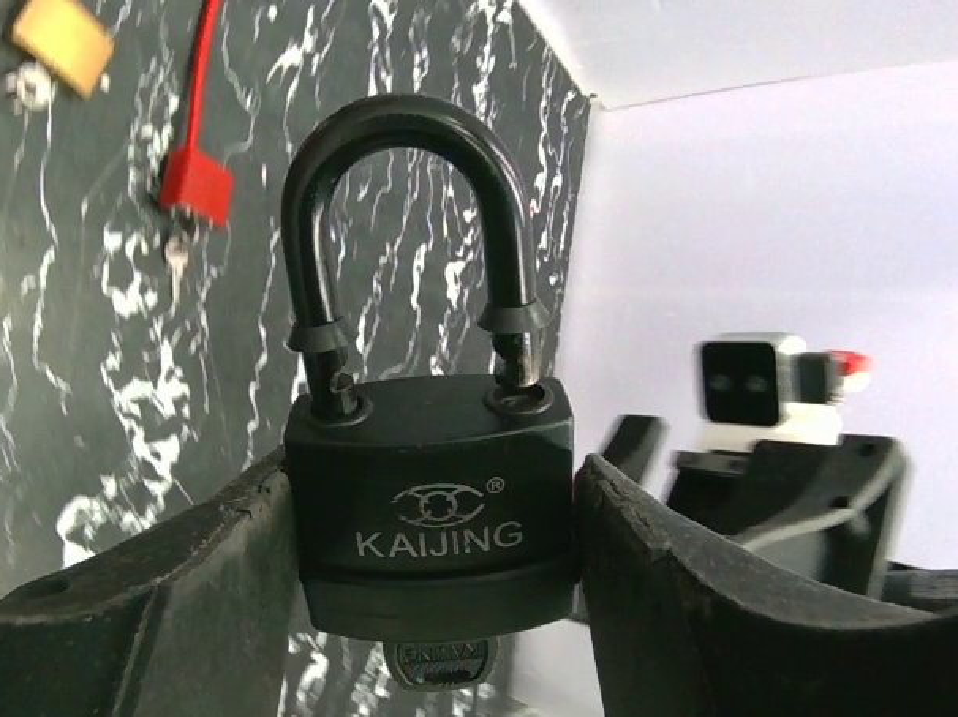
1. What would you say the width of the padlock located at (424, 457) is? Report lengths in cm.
4.2 cm
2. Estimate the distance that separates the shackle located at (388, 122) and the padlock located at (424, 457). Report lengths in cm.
5.4 cm
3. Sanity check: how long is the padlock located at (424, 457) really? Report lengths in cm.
9.7 cm
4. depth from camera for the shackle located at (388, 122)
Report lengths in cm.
10.4 cm
